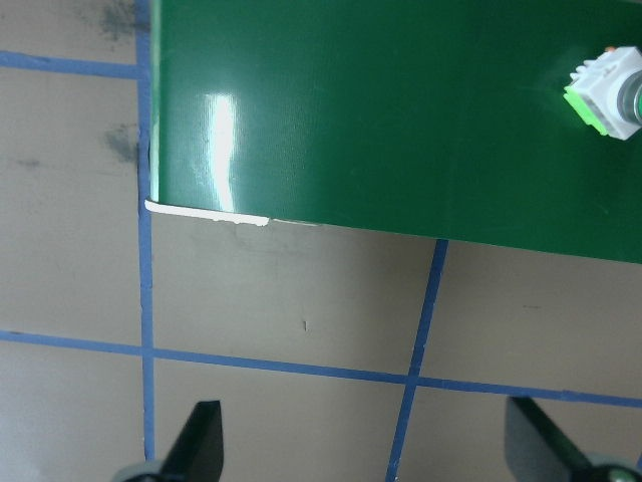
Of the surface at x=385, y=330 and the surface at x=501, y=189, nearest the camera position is the surface at x=501, y=189.
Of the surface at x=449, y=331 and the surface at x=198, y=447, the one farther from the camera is the surface at x=449, y=331.
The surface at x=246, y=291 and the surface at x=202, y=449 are 10.9 inches apart.
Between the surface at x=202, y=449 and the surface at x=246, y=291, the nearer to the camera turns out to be the surface at x=202, y=449.
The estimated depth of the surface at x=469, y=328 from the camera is 15.9 inches.
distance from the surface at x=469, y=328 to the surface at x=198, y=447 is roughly 12.9 inches
